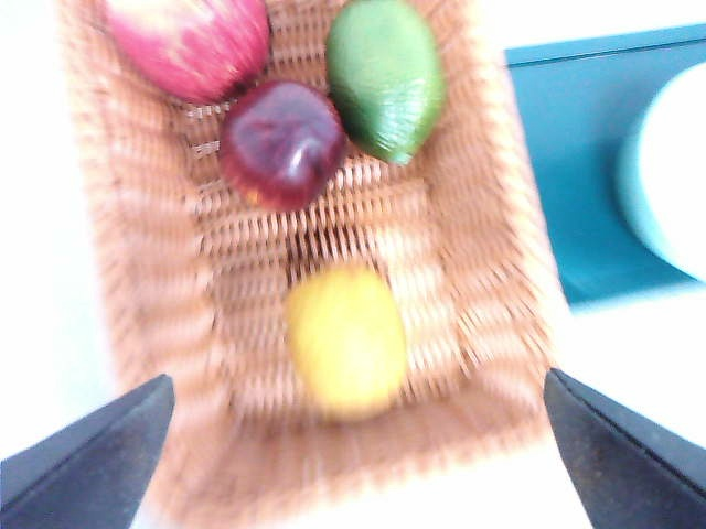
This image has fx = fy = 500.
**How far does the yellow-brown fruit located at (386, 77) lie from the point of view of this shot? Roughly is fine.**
It's roughly 23cm from the lens.

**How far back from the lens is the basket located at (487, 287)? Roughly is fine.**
Looks like 25cm.

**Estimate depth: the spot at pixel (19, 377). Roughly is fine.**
Around 26cm.

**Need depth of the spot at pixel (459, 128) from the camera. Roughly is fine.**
Its depth is about 25cm.

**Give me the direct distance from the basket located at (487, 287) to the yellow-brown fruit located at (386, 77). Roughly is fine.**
It comes to 11cm.

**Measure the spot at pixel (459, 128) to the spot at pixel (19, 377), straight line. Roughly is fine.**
Around 26cm, point to point.

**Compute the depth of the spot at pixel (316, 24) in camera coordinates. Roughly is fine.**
28cm or so.

